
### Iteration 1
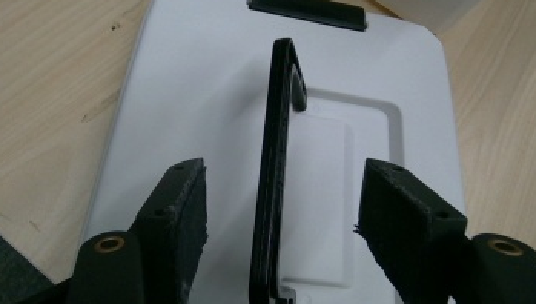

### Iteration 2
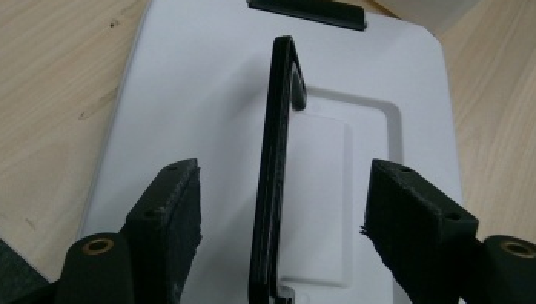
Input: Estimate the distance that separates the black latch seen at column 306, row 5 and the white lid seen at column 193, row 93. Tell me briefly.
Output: They're about 8.7 centimetres apart.
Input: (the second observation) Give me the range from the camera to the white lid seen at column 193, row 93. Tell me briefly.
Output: Roughly 16.7 centimetres from the viewpoint.
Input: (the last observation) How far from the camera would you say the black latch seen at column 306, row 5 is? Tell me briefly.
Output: Roughly 19.7 centimetres from the viewpoint.
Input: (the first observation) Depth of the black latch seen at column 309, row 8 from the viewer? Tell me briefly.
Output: Around 19.7 centimetres.
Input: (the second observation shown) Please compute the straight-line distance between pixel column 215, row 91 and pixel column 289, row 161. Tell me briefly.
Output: Roughly 5.2 centimetres.
